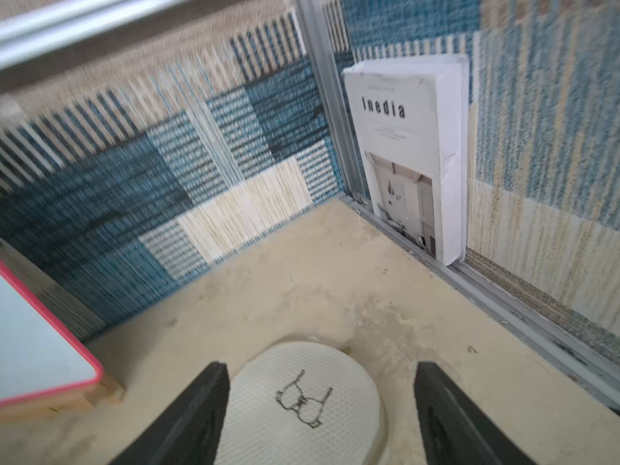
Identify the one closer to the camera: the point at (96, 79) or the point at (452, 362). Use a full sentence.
Of the point at (96, 79) and the point at (452, 362), the shallower in depth is the point at (452, 362).

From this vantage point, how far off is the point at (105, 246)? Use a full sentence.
The distance from the camera to the point at (105, 246) comes out to 47.3 centimetres.

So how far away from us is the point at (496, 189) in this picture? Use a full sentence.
Looking through the camera, the point at (496, 189) is about 27.4 centimetres away.

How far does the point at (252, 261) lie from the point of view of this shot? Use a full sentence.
The camera is separated from the point at (252, 261) by 50.5 centimetres.

